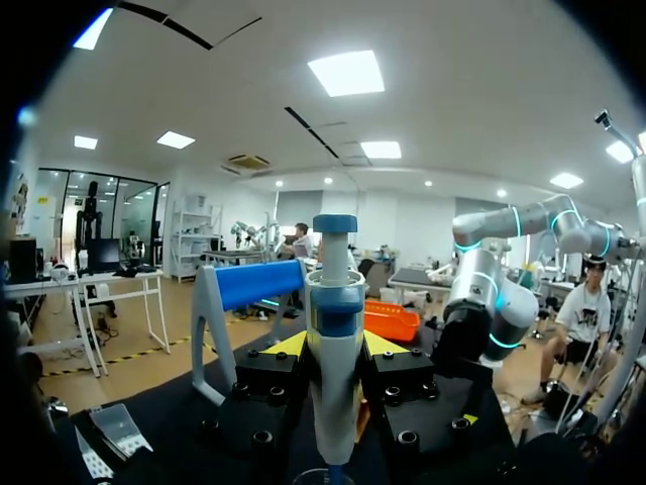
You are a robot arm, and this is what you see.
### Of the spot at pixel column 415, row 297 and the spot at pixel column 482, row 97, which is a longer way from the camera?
The spot at pixel column 415, row 297.

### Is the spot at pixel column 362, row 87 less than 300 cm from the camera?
Yes.

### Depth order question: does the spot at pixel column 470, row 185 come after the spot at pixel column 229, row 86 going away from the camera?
Yes.

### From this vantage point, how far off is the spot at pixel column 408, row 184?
About 458 cm.

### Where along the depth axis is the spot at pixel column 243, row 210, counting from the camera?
About 553 cm.

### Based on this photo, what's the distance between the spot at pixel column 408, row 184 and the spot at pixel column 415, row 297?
About 273 cm.

